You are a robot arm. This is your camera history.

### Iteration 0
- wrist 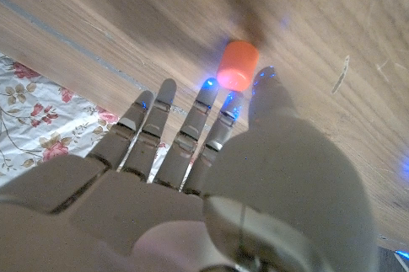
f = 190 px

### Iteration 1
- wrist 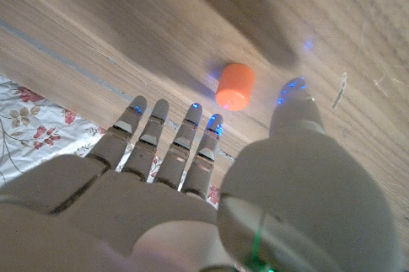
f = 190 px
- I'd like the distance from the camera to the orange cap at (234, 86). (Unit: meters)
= 0.144
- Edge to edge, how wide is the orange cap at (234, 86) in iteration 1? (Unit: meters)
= 0.026
